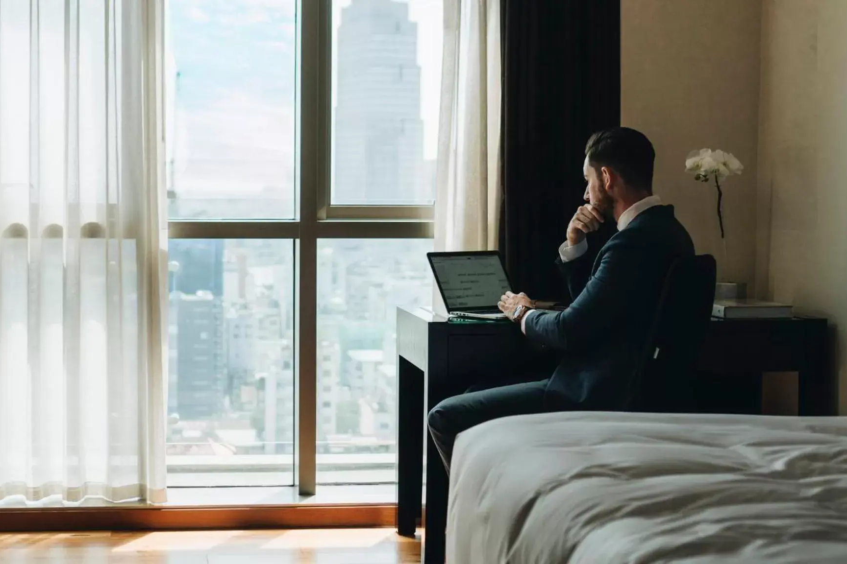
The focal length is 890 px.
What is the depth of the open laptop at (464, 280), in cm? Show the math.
Opposite edges: (436, 284), (510, 284)
True span: about 22.7 cm
Apparent span = 510 - 436 = 74 px
Distance from the camera = focal length * true span / apparent span = 890 * 22.7 / 74 = 273.0 cm
